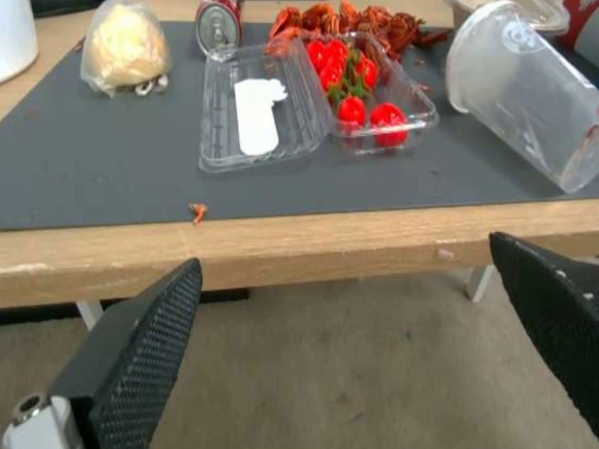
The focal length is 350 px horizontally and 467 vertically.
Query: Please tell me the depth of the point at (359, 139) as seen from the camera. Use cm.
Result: Estimated at 30.0 centimeters.
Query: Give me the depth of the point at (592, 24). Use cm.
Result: I'd say 49.4 centimeters.
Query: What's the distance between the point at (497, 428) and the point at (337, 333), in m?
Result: Around 0.489 meters.
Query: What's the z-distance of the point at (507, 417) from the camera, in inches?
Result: 37.4 inches, roughly.
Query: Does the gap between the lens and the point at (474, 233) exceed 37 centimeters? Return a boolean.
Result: False
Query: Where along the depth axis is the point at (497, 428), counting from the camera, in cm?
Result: Roughly 92.8 centimeters.
